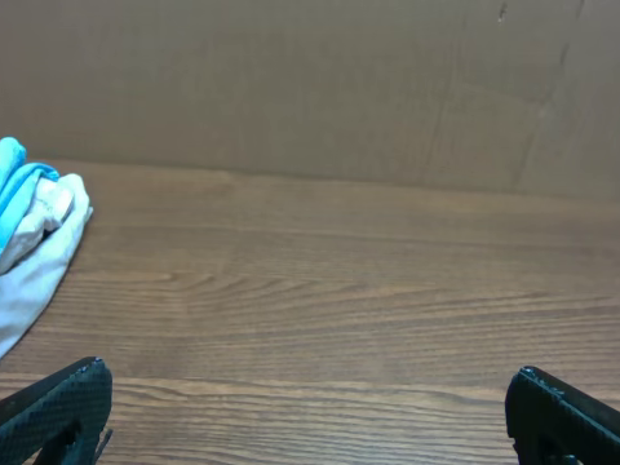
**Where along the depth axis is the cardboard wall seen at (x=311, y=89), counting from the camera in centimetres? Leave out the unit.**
56.1

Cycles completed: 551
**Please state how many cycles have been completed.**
551 cycles

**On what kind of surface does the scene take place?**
The scene takes place on a brown surface with a wood-grain pattern.

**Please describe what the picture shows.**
The picture shows a mostly empty wood-grain surface in front of a plain brown upright panel, with a crumpled light blue and white item at the left and two dark gripper fingers in the lower corners.

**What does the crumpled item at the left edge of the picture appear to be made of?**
Soft fabric

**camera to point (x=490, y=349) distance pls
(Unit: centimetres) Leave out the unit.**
34.7

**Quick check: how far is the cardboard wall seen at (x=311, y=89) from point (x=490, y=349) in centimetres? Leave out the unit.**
38.8

